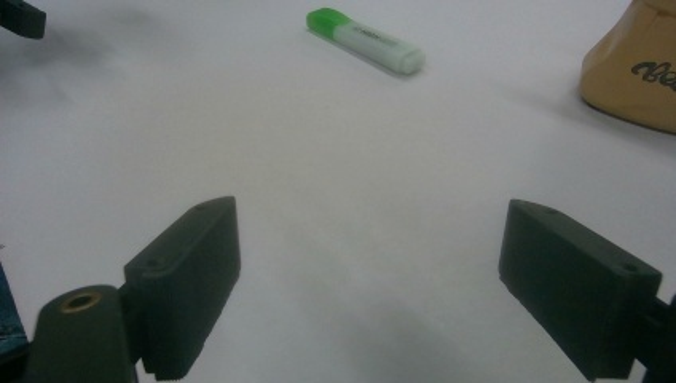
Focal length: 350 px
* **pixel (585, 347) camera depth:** 71 millimetres.
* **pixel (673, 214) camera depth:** 167 millimetres.
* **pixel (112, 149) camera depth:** 219 millimetres.
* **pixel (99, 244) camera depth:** 171 millimetres.
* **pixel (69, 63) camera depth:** 294 millimetres.
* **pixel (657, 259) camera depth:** 152 millimetres.
